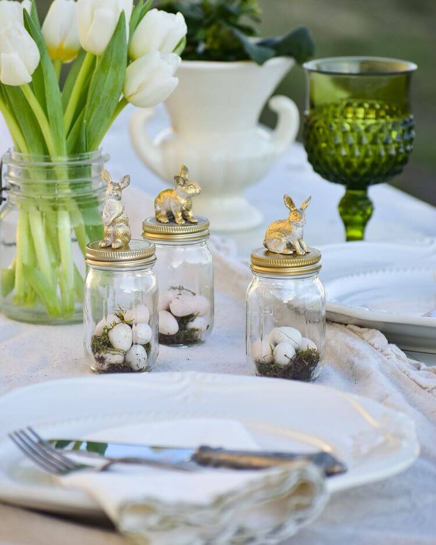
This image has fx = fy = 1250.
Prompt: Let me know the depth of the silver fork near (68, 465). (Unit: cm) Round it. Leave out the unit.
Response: 84

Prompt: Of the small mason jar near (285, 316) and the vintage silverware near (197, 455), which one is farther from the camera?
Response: small mason jar

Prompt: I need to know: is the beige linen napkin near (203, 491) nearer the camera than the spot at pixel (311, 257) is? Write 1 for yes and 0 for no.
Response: 1

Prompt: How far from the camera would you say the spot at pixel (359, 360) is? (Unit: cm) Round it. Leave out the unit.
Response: 108

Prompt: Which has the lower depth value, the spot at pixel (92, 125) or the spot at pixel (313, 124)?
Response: spot at pixel (92, 125)

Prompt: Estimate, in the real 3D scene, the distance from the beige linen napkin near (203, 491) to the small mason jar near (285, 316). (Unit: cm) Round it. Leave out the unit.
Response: 31

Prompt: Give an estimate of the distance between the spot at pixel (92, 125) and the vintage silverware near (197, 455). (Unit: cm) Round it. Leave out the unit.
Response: 48

